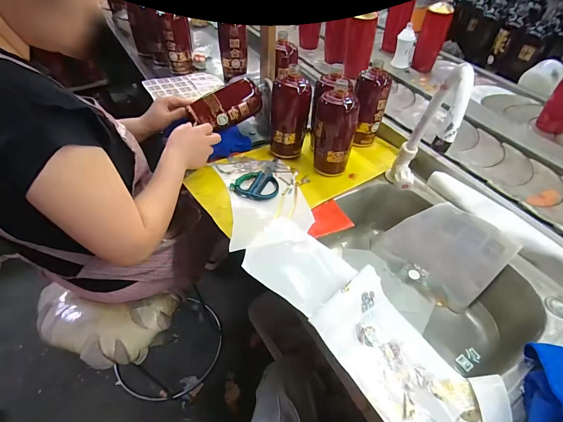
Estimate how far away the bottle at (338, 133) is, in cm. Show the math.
Opposite edges: (342, 78), (327, 176)
True span ≈ 21.1 cm
Span in pixels = √((342 - 327)² + (176 - 78)²) = 99 px
Focal length ≈ 300 px
Distance from the camera = focal length × true span / span in pixels = 300 × 21.1 / 99 = 63.9 cm
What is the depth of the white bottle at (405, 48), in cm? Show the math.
Opposite edges: (410, 22), (399, 69)
True span ≈ 15.9 cm
Span in pixels = √((410 - 399)² + (69 - 22)²) = 48 px
Distance from the camera = focal length × true span / span in pixels = 300 × 15.9 / 48 = 99.4 cm
